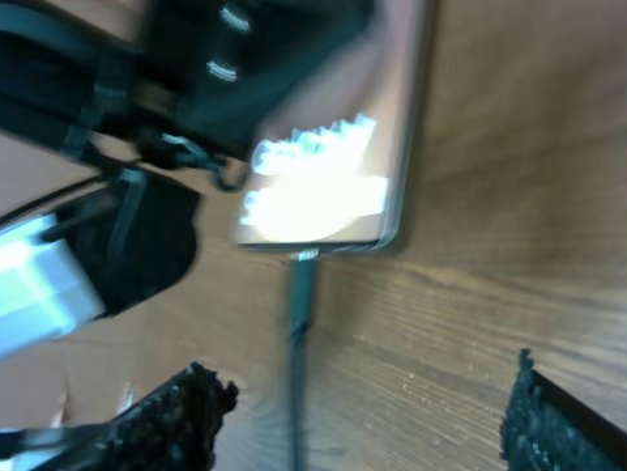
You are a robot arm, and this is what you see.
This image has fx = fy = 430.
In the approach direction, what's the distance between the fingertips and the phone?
roughly 47 mm
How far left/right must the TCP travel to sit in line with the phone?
left: 13 mm
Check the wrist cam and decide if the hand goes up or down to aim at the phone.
up
